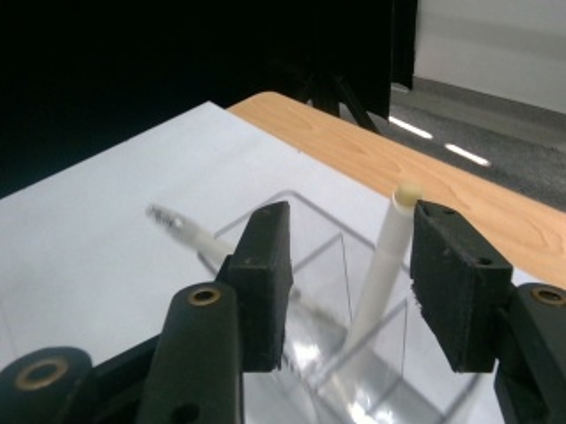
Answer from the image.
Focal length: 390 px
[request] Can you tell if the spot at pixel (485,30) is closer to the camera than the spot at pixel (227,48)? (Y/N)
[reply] N
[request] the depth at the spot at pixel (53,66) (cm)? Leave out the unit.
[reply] 81.8
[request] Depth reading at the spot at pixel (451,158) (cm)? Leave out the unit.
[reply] 136.8
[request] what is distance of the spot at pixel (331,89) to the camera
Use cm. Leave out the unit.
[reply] 142.8
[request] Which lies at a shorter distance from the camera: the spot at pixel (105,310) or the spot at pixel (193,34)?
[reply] spot at pixel (105,310)
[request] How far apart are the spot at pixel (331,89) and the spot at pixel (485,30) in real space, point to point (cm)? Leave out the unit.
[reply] 61.5
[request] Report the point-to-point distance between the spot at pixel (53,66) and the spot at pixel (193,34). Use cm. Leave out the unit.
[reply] 34.1
